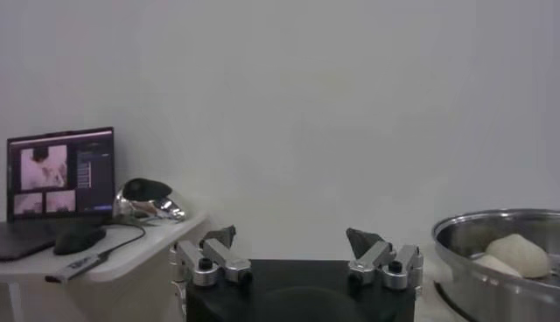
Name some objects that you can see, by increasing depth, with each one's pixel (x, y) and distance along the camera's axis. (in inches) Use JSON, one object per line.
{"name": "metal steamer pot", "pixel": [480, 294], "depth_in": 12.3}
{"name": "white steamed bun", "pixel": [487, 261], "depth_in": 14.9}
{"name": "white steamed bun", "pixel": [526, 257], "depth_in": 16.2}
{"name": "black computer mouse", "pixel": [80, 238], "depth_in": 21.8}
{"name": "black laptop", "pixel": [57, 183], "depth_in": 32.1}

